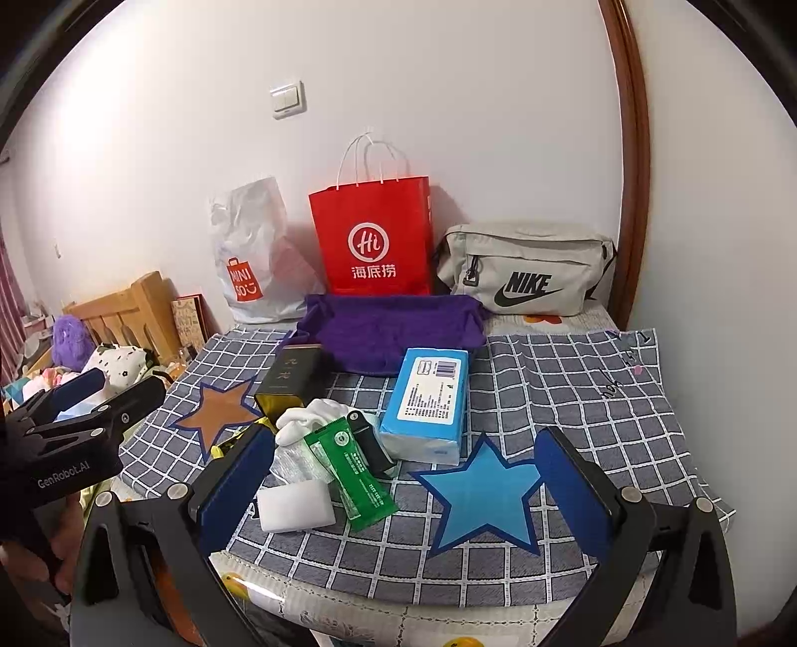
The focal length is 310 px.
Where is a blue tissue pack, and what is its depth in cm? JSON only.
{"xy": [424, 416], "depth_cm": 34.2}
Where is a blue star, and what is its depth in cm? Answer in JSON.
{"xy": [482, 495], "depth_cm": 30.0}
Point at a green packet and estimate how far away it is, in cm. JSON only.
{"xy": [366, 501], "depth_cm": 29.9}
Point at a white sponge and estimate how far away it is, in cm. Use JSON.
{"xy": [294, 506], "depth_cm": 27.2}
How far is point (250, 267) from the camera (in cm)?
56.7
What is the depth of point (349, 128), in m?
0.569
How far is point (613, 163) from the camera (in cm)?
51.1
